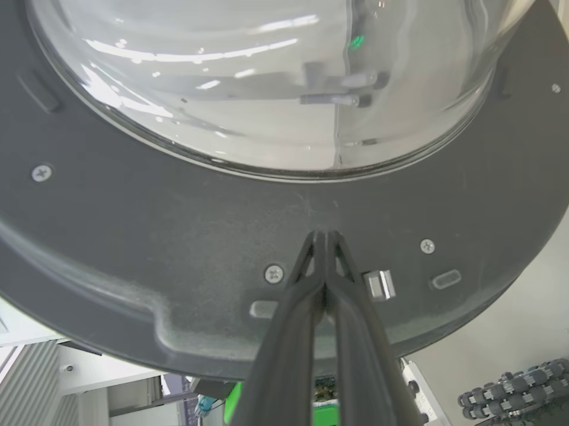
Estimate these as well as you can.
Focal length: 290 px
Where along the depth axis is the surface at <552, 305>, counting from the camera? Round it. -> 43 cm
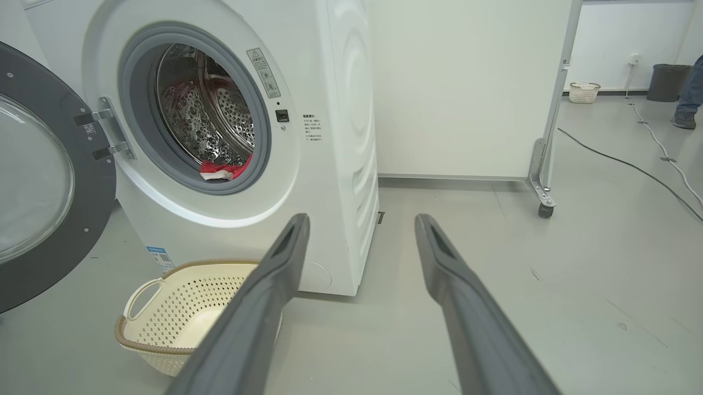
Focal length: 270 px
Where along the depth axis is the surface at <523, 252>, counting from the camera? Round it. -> 79 cm
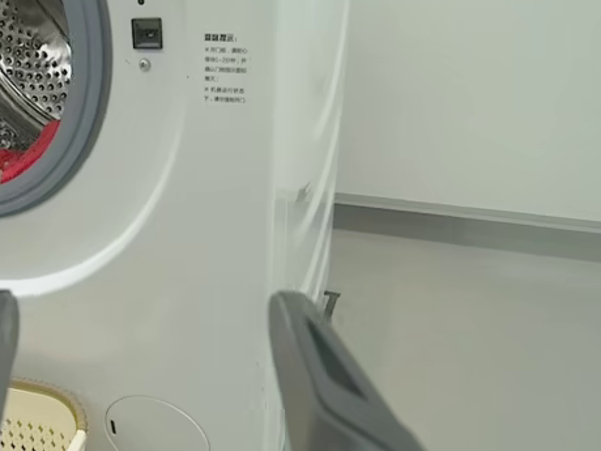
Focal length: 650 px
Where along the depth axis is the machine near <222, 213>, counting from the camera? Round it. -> 48 cm
